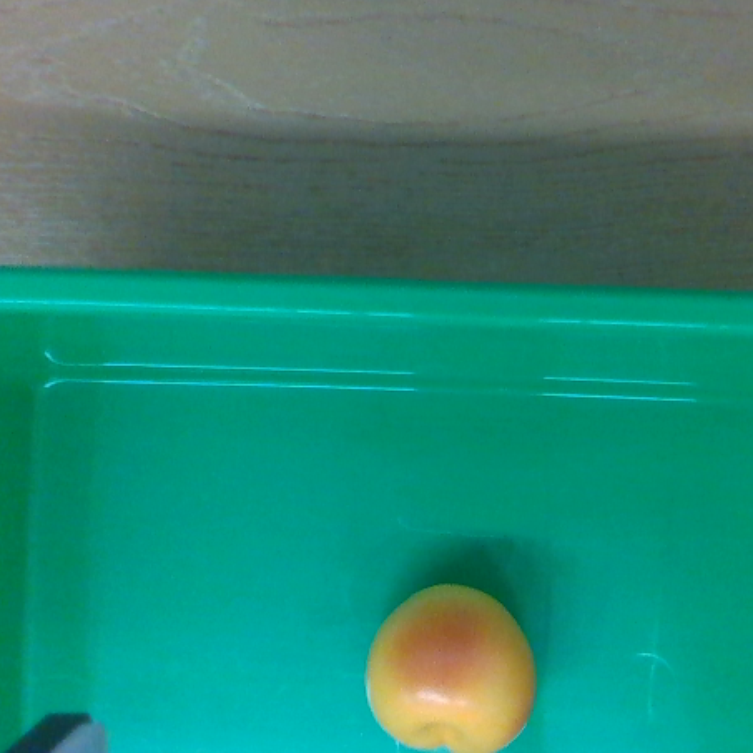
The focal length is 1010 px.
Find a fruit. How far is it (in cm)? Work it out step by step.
Position in the image: (449, 662)
Edge pixels: (368, 669), (534, 669)
Size in pixels = 534 - 368 = 166 px
Actual size ≈ 5.9 cm
Distance from the camera = focal length * actual size / size in pixels = 1010 * 5.9 / 166 = 35.9 cm
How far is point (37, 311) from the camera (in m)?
0.279
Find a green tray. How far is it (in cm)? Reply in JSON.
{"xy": [183, 482], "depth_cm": 40.5}
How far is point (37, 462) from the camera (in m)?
0.405
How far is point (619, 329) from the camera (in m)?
0.281
